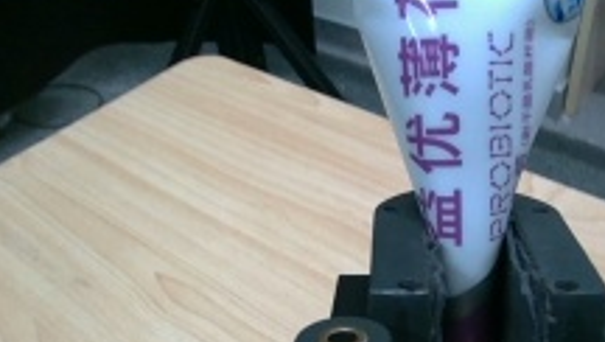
Query: How much distance separates the camera from the white tube seen at column 466, row 49? Reply in plain English.
Result: It's roughly 2.9 in from the lens.
Query: Is the spot at column 172, row 18 located more distant from the camera compared to the spot at column 421, row 23?
Result: yep
Query: In terms of distance to the camera, which is greater: the spot at column 189, row 242 or the spot at column 455, row 234? Reply in plain English.
Result: The spot at column 189, row 242.
Query: please estimate depth for the spot at column 278, row 102
Reply in plain English.
Result: About 17.8 in.
